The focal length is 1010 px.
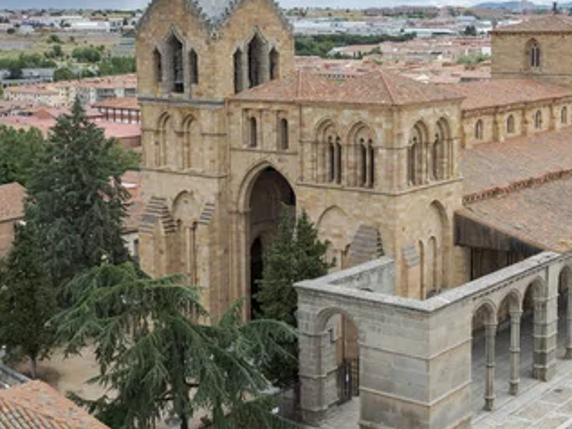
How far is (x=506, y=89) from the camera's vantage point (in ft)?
191

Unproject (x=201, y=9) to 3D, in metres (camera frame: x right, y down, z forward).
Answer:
(-3.98, -9.63, 47.41)

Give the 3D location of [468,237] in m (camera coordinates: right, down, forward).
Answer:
(8.19, 1.03, 44.87)

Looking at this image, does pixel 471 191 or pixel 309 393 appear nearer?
pixel 309 393

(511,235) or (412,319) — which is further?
(511,235)

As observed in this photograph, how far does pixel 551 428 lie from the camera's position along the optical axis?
3794cm

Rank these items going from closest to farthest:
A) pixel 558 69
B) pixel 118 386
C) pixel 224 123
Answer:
pixel 118 386 < pixel 224 123 < pixel 558 69

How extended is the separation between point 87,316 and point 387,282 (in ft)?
42.9

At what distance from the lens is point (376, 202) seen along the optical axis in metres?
42.1

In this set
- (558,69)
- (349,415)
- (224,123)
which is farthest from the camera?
(558,69)

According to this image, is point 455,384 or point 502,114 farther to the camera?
point 502,114

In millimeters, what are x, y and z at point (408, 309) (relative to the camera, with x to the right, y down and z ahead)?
(4308, 3327, 35272)

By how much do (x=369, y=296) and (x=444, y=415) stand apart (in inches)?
201

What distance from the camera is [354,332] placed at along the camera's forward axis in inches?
1695

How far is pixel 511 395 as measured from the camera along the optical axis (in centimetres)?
4128

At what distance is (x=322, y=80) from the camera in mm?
45574

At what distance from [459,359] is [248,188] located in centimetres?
1520

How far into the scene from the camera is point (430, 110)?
42.8m

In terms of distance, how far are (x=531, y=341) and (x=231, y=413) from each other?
19804 mm

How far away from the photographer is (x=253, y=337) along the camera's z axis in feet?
117

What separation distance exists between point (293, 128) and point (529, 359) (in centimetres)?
1505

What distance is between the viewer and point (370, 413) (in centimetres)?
3727

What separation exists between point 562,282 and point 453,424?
14558mm
